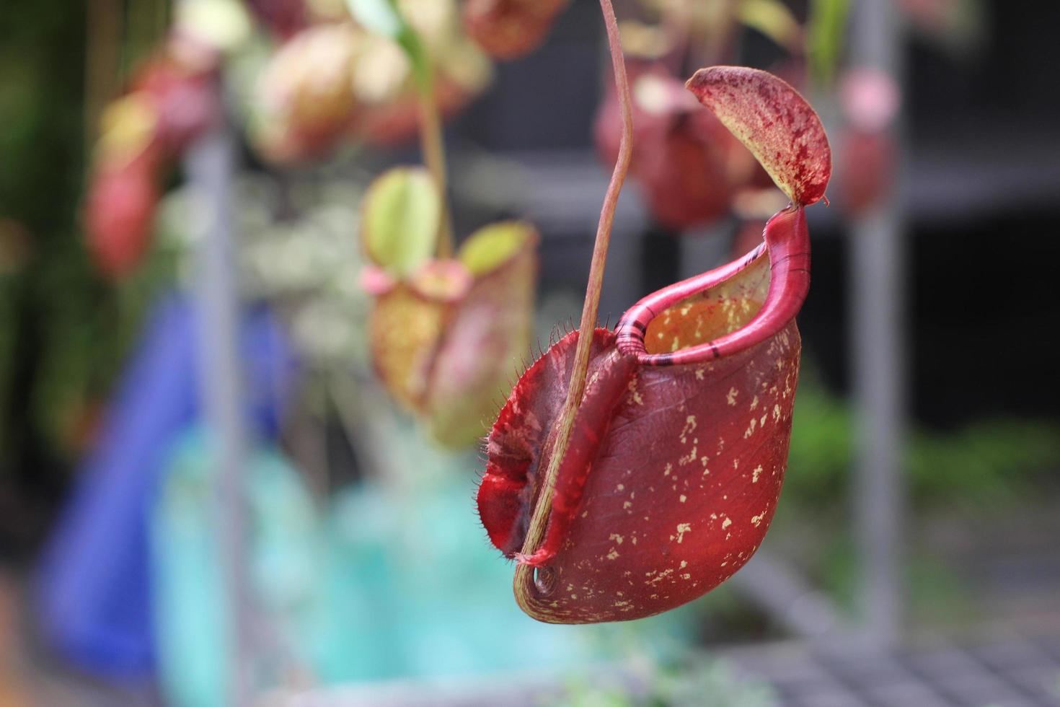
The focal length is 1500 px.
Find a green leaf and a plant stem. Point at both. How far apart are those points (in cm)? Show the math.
Green leaf: pixel (401, 219), depth ≈ 49.6 cm
Plant stem: pixel (433, 144), depth ≈ 47.2 cm
Offset in the image plane ≈ 2.5 cm
Depth offset = 49.6 − 47.2 = 2.4 cm
Straight-line distance = √(offset in the image plane² + depth offset²) = √(2.5² + 2.4²) = 3.5 cm
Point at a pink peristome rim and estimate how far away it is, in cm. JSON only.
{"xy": [761, 325], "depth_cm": 34.2}
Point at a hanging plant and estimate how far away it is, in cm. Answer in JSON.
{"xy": [444, 305], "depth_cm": 48.0}
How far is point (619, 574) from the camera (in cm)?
34.4
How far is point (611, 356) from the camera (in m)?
0.34
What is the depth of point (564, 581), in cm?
34.6
